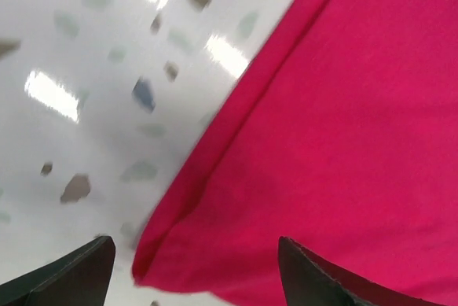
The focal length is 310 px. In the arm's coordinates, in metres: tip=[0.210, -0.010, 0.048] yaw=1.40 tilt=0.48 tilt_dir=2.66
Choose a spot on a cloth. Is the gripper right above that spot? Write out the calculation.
Cloth: pixel (329, 149)
Going straight down, the gripper lands at: (187, 209)
Error right in the picture ≈ 0.085 m
Error up in the picture ≈ 0.034 m
Picture right, in the arm's axes = (cos(yaw), sin(yaw)) = (cos(1.40), sin(1.40)) = (0.170, 0.985)
Picture up, in the arm's axes = (-sin(yaw), cos(yaw)) = (-0.985, 0.170)
Move = error right · picture right + error up · picture up = 0.085 · (0.170, 0.985) + 0.034 · (-0.985, 0.170) = (-0.019, 0.090) m
Goal = tip + move = (0.210, -0.010) + (-0.019, 0.090) = (0.191, 0.080) m
Distance to move = √((-0.019)² + 0.090²) = 0.092 m
Lined up (within 0.02 m)? 0.092 ≥ 0.02, so no
